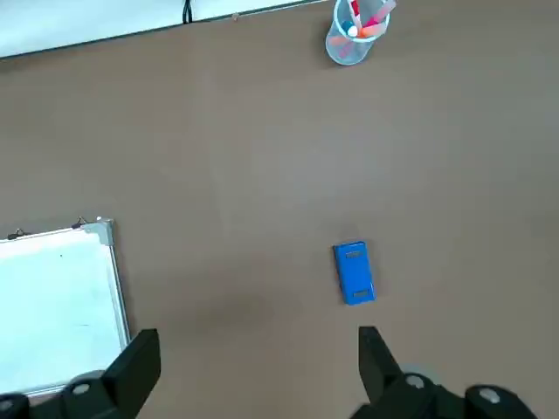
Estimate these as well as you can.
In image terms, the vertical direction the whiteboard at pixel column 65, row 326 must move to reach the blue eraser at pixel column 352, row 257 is up.
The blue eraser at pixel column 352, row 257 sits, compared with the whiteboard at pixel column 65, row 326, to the right in the photo.
